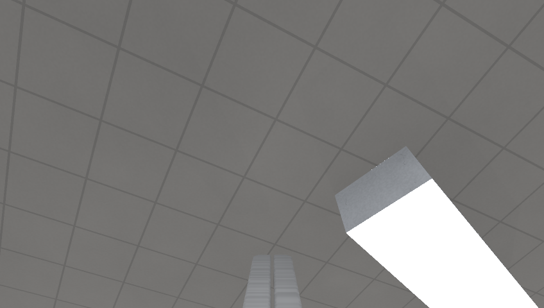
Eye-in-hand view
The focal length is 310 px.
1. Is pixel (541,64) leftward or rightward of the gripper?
right
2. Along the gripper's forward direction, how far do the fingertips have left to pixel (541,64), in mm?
14
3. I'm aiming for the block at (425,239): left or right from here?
right
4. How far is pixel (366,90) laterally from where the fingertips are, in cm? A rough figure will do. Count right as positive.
3
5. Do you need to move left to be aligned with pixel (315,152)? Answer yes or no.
no
